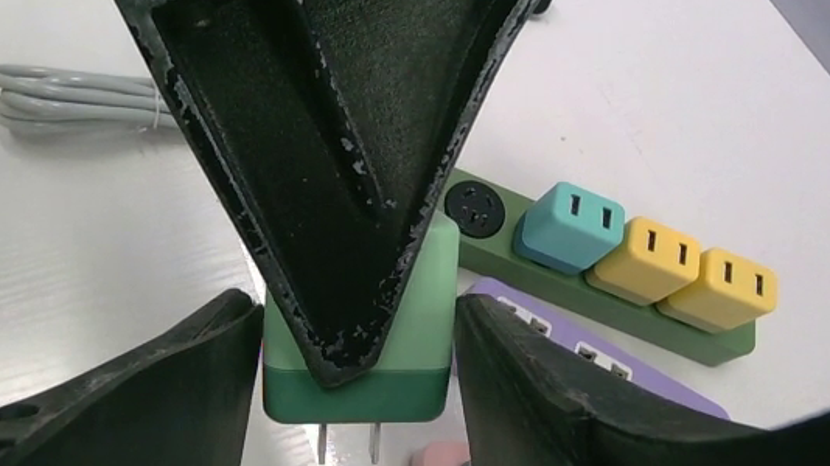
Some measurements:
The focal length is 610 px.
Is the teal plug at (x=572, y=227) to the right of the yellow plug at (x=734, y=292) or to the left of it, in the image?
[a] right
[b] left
[b] left
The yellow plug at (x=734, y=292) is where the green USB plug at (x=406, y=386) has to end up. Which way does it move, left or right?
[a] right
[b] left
[a] right
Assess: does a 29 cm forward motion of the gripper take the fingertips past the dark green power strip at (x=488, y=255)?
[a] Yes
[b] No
[a] Yes
